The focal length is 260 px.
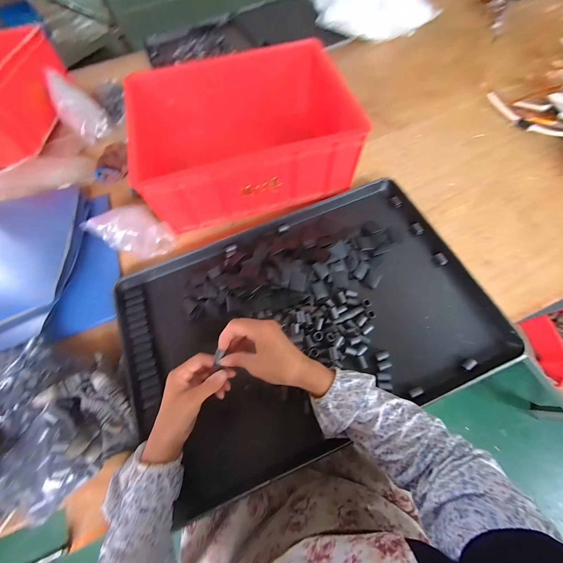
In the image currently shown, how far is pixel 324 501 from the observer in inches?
14.99

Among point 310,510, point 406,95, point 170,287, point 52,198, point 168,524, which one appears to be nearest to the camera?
point 168,524

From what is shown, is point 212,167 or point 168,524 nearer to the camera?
point 168,524

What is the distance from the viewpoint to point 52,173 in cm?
59.3

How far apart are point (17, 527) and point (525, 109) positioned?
1254 mm

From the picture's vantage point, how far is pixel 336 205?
544 mm

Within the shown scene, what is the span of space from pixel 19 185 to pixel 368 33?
1014mm

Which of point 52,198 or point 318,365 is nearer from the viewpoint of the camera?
point 318,365

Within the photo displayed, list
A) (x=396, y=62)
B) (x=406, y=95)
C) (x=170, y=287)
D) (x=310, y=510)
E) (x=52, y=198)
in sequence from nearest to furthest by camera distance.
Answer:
(x=310, y=510)
(x=170, y=287)
(x=52, y=198)
(x=406, y=95)
(x=396, y=62)

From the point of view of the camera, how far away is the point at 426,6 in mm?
752

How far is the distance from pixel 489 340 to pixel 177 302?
523 mm

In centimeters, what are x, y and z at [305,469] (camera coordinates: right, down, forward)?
(4.2, 33.6, 46.1)

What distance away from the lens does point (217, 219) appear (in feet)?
1.75

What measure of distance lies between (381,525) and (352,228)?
466mm

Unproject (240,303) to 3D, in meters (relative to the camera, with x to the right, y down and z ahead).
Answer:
(-0.071, 0.038, 0.451)

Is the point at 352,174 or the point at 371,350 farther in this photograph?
the point at 352,174

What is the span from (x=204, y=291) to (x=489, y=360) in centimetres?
47.9

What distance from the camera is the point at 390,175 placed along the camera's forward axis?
564 millimetres

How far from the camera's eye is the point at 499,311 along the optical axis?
0.41 m

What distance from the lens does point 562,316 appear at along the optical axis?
0.91m

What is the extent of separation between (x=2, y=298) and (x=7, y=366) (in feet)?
0.67

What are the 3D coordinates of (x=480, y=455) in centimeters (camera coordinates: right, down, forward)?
(22.4, 19.6, 29.1)

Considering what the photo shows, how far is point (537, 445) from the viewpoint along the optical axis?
0.95m
